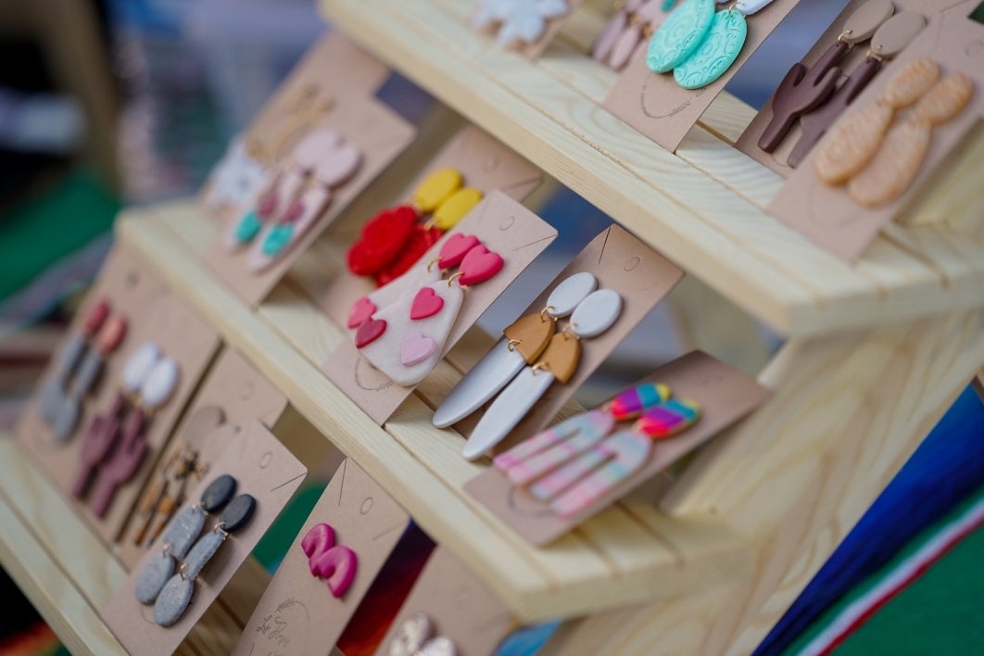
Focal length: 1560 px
What's your best estimate of how long the pink heart earring located at (426, 314) is, in cm?
Answer:
About 5.3 cm.
What's your best estimate of how long the kraft paper earring card located at (598, 448) is, in cm?
Answer:
About 8.8 cm.
What's your best estimate of how long the white dangle earring located at (544, 372) is, in cm?
Answer:
About 7.1 cm.
What's your best estimate of how long the tan clay earring located at (909, 144) is, in cm?
Answer:
About 4.9 cm.
What's your best estimate of how long the pair of earrings located at (596, 449) is, in cm?
Answer:
About 5.9 cm.
Can you tell how far the earring display card located at (683, 384) is from the camera, in cm?
Answer:
About 48.7 cm.
How wide should I open the fingers to get around the pink heart earring located at (426, 314), in cm?
Answer:
About 2.7 cm.
